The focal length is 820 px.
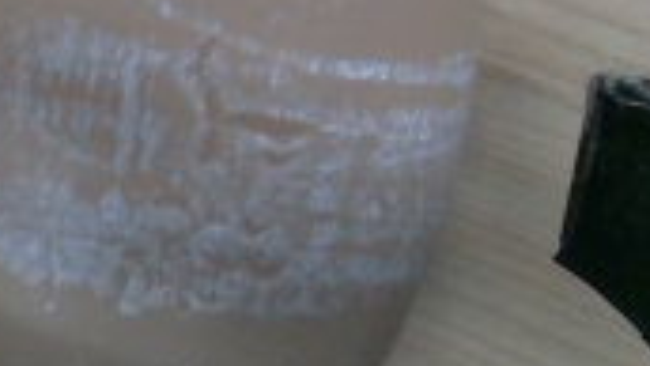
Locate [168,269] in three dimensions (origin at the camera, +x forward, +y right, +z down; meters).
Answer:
(0.091, -0.017, 0.010)

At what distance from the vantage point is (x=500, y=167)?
12.5 cm

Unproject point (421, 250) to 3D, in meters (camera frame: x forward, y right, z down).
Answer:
(0.102, 0.010, 0.008)

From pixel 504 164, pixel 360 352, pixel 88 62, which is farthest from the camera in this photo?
pixel 504 164

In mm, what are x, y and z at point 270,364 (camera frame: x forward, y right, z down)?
(98, -7, 21)

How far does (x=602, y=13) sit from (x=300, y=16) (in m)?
0.05

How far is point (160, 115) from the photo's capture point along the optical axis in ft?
0.27

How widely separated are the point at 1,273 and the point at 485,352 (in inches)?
3.03

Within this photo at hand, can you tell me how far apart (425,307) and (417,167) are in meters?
0.04

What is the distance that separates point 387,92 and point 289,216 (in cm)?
1.7

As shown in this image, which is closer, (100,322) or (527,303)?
(100,322)

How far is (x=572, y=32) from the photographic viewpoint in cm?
11.9

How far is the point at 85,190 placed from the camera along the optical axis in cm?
8.6

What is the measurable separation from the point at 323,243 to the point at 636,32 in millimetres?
57

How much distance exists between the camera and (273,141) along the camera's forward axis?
3.43 inches

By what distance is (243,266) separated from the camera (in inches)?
3.63

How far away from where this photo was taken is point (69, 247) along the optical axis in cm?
8.8

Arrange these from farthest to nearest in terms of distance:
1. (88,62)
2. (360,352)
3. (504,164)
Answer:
1. (504,164)
2. (360,352)
3. (88,62)

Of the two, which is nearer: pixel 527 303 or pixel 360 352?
pixel 360 352

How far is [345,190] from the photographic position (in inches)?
3.62

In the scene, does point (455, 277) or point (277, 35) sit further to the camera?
point (455, 277)

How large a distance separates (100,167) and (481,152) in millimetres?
59

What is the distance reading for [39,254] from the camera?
3.49 inches
